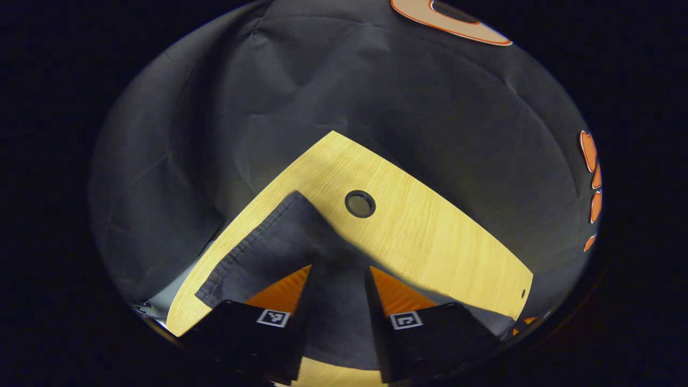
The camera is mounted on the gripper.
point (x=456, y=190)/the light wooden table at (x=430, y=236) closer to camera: light wooden table at (x=430, y=236)
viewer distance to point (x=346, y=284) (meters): 0.216
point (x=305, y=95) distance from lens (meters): 0.382
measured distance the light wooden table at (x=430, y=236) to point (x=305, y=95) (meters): 0.496
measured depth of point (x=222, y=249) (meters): 0.198
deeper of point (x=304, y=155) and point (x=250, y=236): point (x=304, y=155)
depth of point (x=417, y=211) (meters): 0.332
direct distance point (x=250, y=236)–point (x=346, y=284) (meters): 0.159
